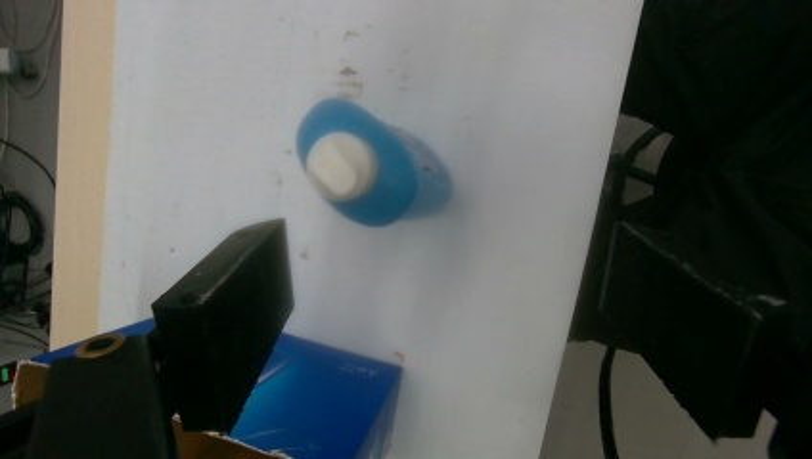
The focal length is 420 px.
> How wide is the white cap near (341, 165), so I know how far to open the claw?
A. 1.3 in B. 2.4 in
A. 1.3 in
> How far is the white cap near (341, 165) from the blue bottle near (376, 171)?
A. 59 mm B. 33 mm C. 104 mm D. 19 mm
D. 19 mm
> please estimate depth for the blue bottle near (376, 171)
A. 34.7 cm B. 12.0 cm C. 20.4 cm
C. 20.4 cm
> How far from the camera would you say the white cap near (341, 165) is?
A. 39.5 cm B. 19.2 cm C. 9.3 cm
B. 19.2 cm
